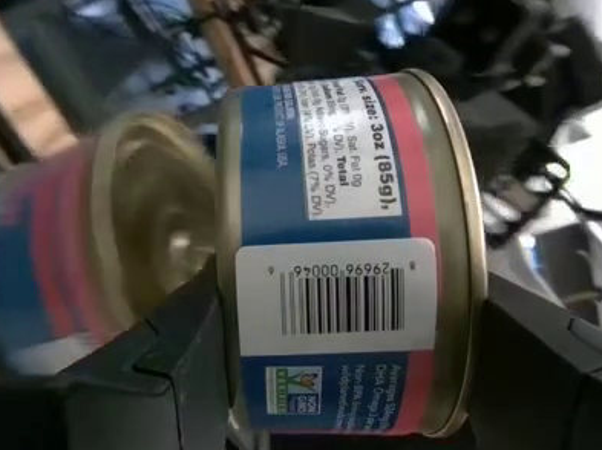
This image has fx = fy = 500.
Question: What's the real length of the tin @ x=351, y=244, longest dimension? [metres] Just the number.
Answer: 0.069

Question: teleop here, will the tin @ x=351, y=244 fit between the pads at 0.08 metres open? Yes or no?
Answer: Yes

